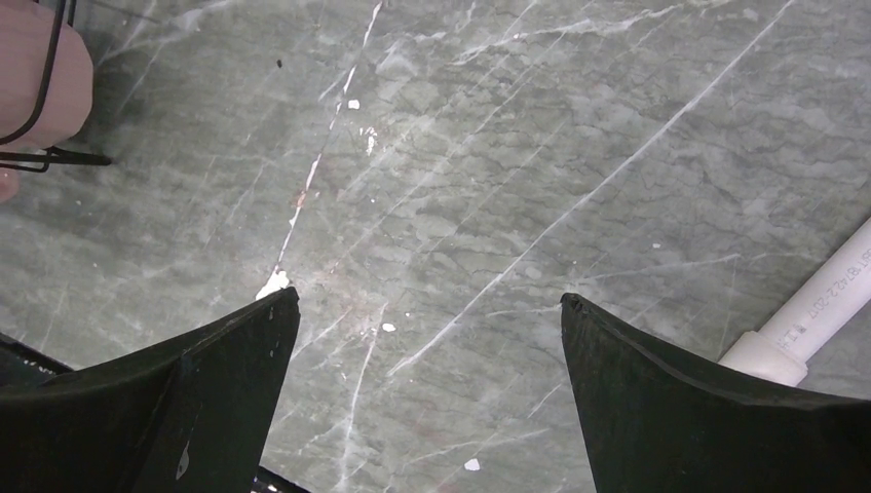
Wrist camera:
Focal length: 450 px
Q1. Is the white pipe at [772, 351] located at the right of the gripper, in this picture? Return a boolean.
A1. True

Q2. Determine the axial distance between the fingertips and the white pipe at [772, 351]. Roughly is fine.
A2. 1in.

